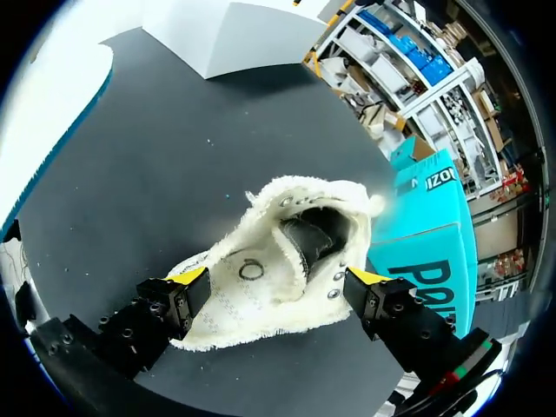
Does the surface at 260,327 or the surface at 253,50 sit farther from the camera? The surface at 253,50
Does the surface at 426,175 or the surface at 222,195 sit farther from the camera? The surface at 426,175
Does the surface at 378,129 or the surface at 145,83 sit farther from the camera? The surface at 378,129
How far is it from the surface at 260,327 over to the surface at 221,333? 3.2 centimeters
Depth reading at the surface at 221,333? 11.3 centimeters
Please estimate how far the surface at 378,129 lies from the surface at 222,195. 172.7 centimeters
